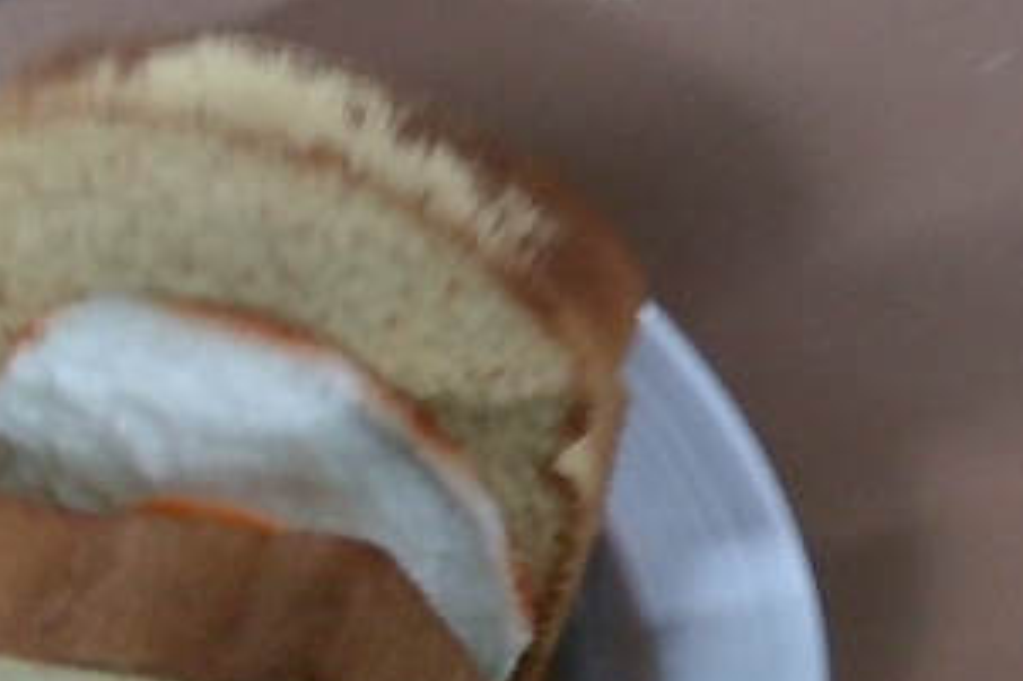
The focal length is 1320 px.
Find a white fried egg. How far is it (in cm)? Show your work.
Position in the image: (238, 418)
Opposite edges: (9, 360), (511, 555)
Apparent size = √((511 - 9)² + (555 - 360)²) = 539 px
Physical size ≈ 7.6 cm
Depth = focal length · physical size / apparent size = 1320 · 7.6 / 539 = 18.6 cm
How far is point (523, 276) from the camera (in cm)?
17.0
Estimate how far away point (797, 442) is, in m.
0.239
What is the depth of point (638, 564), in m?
0.214
